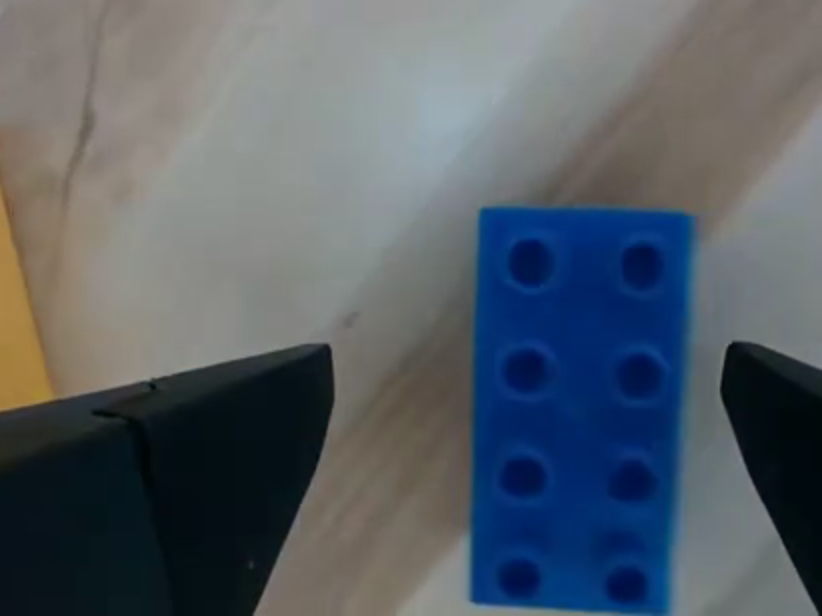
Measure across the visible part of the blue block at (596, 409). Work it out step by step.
Actual size ~ 3.2 cm
Edge pixels: (474, 402), (678, 414)
Apparent size = sqrt((678 - 474)**2 + (414 - 402)**2) = 204 px
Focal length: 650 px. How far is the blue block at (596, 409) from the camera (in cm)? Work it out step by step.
Distance = focal length * actual size / apparent size = 650 * 3.2 / 204 = 10.2 cm
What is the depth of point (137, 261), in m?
0.134
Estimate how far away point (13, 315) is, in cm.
12.9
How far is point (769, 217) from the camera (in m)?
0.122
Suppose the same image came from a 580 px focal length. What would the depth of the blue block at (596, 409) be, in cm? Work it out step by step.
Distance = focal length * actual size / apparent size = 580 * 3.2 / 204 = 9.1 cm
